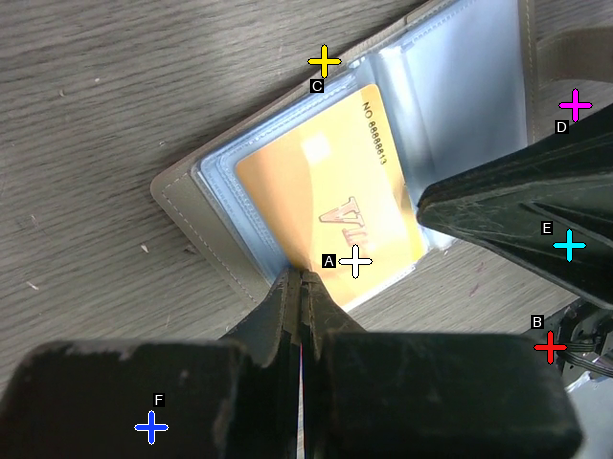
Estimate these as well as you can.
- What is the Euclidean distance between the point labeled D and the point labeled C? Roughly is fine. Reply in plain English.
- Straight-line distance, the point labeled D to the point labeled C: 14 cm.
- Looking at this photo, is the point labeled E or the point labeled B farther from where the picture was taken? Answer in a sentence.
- Comparing the point labeled E with the point labeled B, the object at greater depth is the point labeled B.
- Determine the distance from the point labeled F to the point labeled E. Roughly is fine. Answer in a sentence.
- The distance separating the point labeled F and the point labeled E is roughly 15 cm.
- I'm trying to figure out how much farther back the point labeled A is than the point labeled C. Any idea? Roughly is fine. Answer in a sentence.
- The distance from the camera to the point labeled A exceeds that to the point labeled C by 3 cm.
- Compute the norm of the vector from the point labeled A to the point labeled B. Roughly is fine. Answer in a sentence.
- Measured in 3D, the distance from the point labeled A to the point labeled B is 24 cm.
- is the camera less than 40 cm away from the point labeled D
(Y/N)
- Y
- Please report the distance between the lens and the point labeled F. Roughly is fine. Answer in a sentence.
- From the viewpoint of this photo, the point labeled F is 3 cm away.
